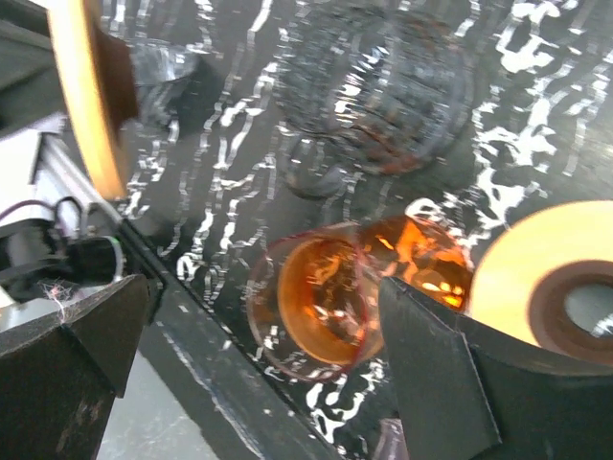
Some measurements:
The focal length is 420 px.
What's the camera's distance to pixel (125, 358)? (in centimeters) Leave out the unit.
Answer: 12
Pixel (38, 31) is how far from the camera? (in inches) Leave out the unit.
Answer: 9
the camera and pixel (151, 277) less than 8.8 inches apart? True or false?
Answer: false
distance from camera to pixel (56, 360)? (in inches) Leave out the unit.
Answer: 3
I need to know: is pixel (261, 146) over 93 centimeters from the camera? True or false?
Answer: false
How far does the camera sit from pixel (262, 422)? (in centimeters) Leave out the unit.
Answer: 40
